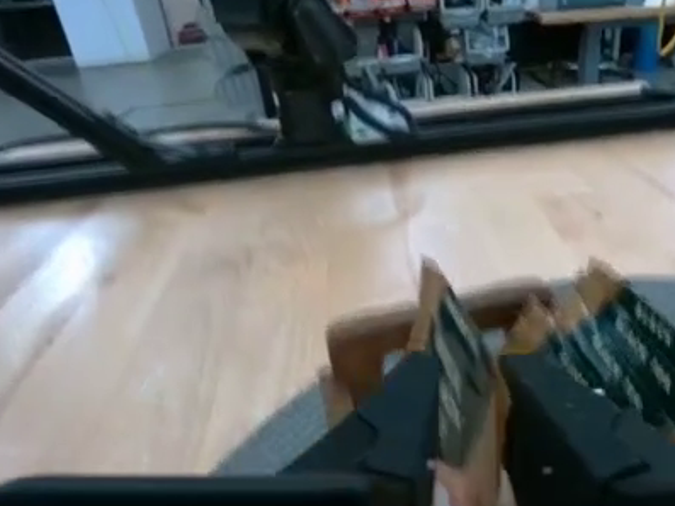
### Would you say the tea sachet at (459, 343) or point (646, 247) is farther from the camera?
It would be point (646, 247).

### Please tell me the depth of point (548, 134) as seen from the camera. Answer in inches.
Approximately 18.2 in.

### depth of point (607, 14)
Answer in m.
1.739 m from the camera.

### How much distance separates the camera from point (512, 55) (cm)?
Maybe 192.1 cm.

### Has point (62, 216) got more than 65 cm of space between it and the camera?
No.

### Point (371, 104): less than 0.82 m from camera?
Yes.

